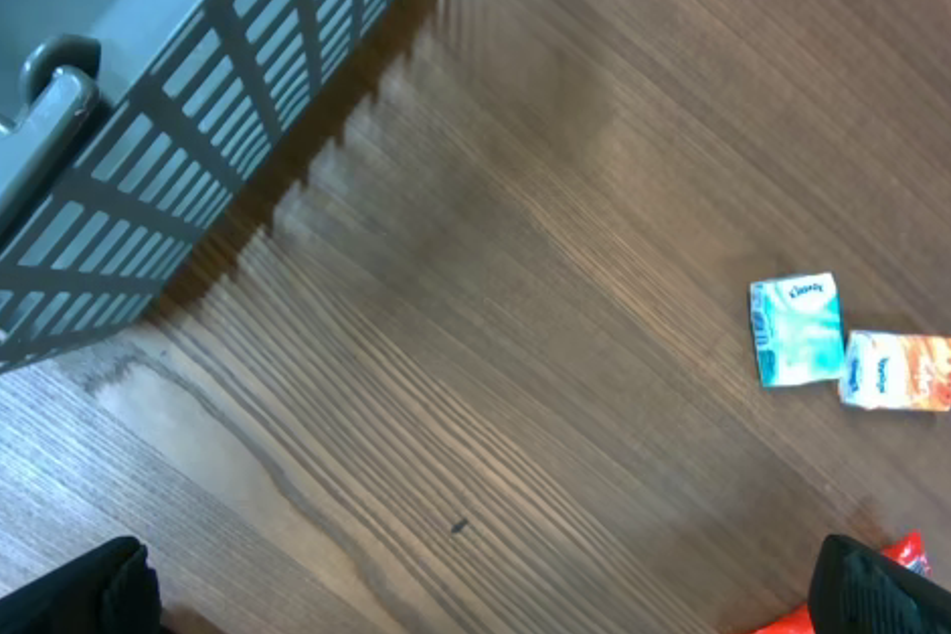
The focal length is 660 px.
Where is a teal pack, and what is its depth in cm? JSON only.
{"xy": [796, 317], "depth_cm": 43.8}
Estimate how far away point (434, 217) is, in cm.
43.6
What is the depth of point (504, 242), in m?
0.442
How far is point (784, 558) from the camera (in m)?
0.470
